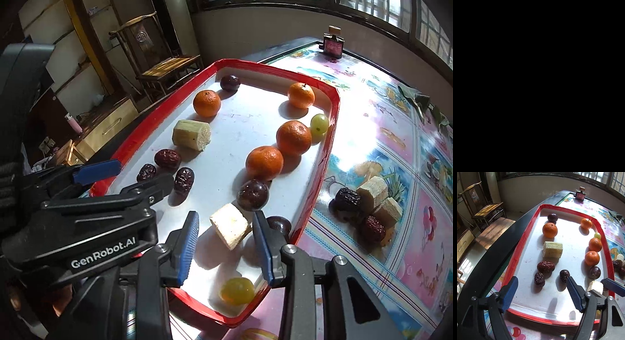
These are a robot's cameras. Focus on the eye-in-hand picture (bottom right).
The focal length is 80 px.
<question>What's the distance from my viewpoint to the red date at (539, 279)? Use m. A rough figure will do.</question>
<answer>Estimated at 0.14m.</answer>
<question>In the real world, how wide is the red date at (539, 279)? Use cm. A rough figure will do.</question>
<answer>Just about 2cm.</answer>
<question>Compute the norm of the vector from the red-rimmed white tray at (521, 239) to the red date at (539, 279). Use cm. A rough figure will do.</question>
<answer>Roughly 8cm in a straight line.</answer>
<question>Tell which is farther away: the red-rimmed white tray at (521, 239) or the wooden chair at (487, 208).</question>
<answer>The wooden chair, I'd say.</answer>
